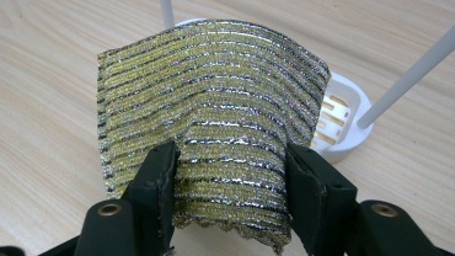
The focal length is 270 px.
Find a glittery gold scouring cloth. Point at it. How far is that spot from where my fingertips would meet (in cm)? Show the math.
Where the fingertips would meet: at (227, 163), depth ≈ 11.2 cm
Glittery gold scouring cloth: at (214, 86), depth ≈ 9.6 cm
Ahead = object depth − fingertip depth = 9.6 − 11.2 = -1.6 cm
Right of the fingertips ≈ -0.6 cm
Down from the fingertips ≈ -2.8 cm
Straight-line distance = √(ahead² + right² + down²) = √((-1.6)² + (-0.6)² + (-2.8)²) = 3.3 cm
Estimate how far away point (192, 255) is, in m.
0.17
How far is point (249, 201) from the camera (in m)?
0.08
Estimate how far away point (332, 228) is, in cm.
7.2
